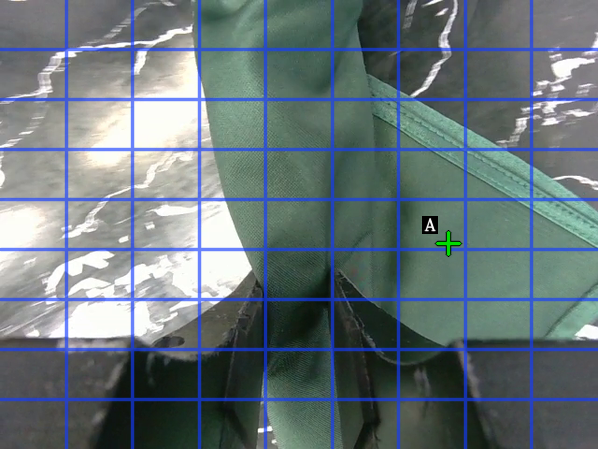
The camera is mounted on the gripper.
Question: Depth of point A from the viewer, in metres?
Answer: Point A sits about 0.152 meters away.

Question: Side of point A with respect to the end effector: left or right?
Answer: I'd say right.

